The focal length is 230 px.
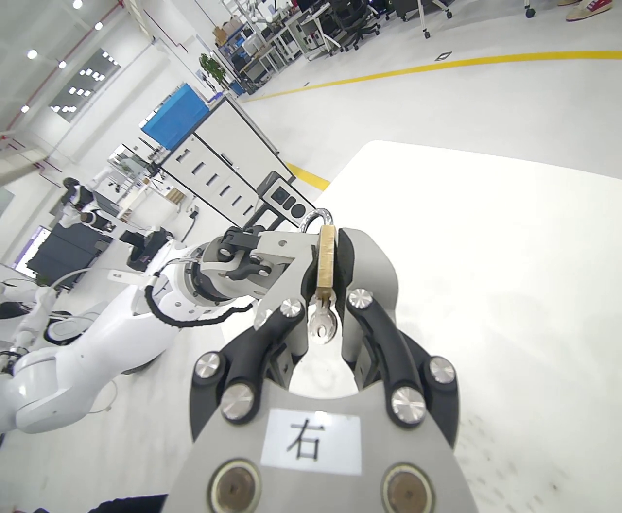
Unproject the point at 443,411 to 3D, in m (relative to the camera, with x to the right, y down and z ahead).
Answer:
(0.035, 0.047, 0.063)

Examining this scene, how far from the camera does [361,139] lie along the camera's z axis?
6.709ft

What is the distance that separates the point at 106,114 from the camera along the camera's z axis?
13.793ft

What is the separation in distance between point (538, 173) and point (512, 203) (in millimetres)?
59

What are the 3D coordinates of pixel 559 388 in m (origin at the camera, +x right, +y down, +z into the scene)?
(0.220, 0.134, 0.197)

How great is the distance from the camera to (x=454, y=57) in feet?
6.179

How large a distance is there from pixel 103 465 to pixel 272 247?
3052mm

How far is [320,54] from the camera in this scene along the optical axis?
182.90 inches

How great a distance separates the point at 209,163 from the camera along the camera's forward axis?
180.6 cm

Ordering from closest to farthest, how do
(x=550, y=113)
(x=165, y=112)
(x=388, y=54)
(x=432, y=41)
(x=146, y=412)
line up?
(x=550, y=113)
(x=165, y=112)
(x=146, y=412)
(x=432, y=41)
(x=388, y=54)

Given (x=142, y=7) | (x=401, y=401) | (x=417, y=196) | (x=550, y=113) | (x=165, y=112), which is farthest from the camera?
(x=142, y=7)

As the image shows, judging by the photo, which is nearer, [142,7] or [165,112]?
[165,112]

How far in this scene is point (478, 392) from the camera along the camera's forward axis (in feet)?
0.757

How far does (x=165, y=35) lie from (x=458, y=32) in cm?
558.3

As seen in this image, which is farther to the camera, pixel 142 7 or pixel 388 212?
pixel 142 7

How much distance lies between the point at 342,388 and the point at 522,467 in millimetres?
198

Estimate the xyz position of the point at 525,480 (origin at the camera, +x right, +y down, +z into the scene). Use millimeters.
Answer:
(178, 207, 176)

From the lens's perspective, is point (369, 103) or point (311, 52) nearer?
point (369, 103)

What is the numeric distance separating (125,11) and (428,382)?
23.626 ft

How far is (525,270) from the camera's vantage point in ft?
0.862

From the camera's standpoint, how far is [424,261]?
34.2 centimetres

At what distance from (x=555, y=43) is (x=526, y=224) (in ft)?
6.849

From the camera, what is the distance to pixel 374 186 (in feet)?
1.594
